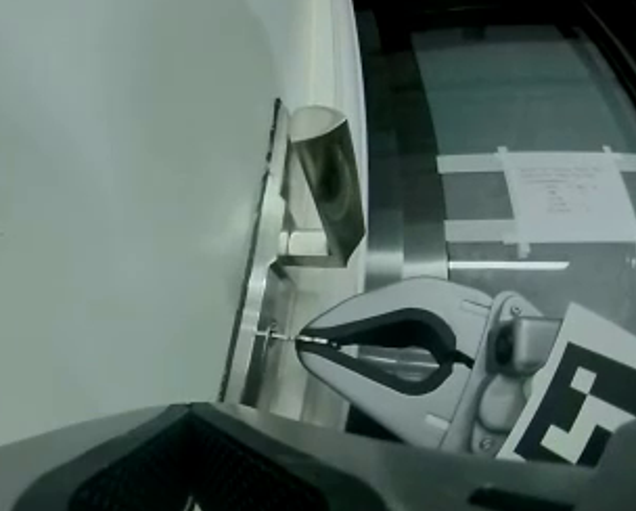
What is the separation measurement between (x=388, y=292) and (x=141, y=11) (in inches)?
7.96

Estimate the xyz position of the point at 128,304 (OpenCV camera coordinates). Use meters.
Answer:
(-0.069, 0.019, 0.102)

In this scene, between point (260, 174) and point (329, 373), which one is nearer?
point (329, 373)

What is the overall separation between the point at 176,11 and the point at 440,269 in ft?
2.092

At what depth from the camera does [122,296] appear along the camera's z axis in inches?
3.88

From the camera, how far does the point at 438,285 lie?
20.4 cm

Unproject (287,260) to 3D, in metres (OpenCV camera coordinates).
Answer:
(-0.020, 0.004, 0.222)

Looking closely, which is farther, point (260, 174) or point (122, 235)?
point (260, 174)

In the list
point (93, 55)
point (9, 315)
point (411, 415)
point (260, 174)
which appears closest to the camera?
point (9, 315)

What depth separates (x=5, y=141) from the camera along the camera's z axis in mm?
51

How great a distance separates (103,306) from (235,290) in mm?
107

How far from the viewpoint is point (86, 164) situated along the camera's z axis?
80 millimetres

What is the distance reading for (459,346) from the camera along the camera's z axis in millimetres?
183

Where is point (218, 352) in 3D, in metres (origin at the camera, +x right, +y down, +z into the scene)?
(-0.055, 0.058, 0.174)

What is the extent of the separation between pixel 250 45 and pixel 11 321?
242 mm

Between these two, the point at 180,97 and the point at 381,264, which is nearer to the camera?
the point at 180,97

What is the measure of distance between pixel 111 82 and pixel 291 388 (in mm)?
245

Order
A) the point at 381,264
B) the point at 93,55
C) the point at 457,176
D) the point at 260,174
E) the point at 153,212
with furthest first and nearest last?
the point at 457,176, the point at 381,264, the point at 260,174, the point at 153,212, the point at 93,55

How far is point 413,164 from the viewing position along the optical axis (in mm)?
754

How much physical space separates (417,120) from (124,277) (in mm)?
854

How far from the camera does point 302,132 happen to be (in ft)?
0.405

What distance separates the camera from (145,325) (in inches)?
4.39

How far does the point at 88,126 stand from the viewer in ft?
0.262
